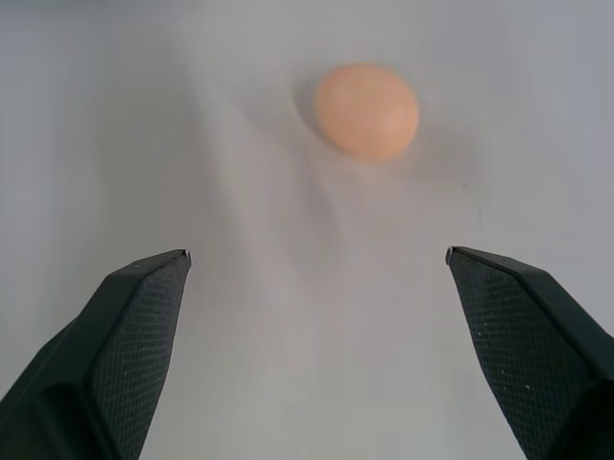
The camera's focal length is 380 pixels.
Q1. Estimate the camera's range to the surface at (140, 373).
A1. 6.9 centimetres.

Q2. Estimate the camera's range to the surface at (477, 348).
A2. 8.9 centimetres.

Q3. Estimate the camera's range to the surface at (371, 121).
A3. 18.5 centimetres.

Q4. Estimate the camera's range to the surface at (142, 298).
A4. 7.2 centimetres.

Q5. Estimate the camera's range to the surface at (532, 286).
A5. 7.0 centimetres.

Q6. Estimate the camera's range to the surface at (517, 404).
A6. 7.2 centimetres.

